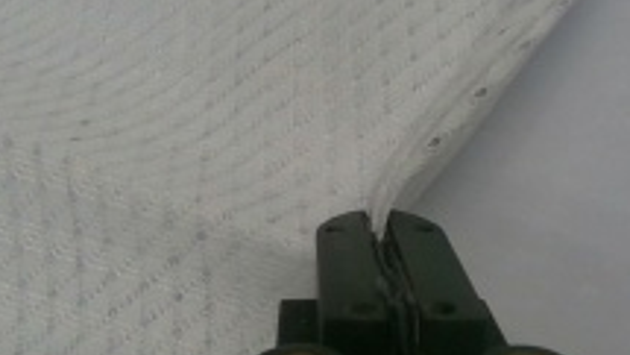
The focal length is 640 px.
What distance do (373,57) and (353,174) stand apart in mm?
31

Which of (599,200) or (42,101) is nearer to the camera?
(599,200)

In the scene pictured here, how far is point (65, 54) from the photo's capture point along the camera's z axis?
0.561 ft

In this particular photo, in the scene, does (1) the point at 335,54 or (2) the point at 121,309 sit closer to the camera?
(2) the point at 121,309

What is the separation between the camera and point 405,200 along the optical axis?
0.120 meters

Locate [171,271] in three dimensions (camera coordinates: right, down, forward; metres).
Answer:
(-0.028, 0.018, 0.124)

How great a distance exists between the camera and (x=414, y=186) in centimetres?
12.0

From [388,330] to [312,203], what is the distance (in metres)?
0.051

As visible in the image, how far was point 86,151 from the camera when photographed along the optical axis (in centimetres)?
14.6

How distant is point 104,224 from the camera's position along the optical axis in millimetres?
132

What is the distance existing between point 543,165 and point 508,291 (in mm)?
29

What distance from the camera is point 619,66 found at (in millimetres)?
148

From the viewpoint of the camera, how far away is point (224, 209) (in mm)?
127

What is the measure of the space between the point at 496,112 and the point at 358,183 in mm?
34

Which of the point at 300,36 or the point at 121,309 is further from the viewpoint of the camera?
the point at 300,36

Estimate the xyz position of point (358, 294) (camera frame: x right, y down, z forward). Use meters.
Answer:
(0.006, 0.015, 0.082)

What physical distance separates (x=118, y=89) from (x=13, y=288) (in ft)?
0.183

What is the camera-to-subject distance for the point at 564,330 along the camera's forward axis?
0.125 metres

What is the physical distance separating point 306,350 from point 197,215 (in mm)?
60

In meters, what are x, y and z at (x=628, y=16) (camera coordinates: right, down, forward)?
(0.073, -0.037, 0.150)

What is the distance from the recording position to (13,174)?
5.76 inches

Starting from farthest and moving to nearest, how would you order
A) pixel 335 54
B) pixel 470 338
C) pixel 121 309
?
1. pixel 335 54
2. pixel 121 309
3. pixel 470 338

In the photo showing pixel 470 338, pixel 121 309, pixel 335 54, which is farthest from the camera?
pixel 335 54
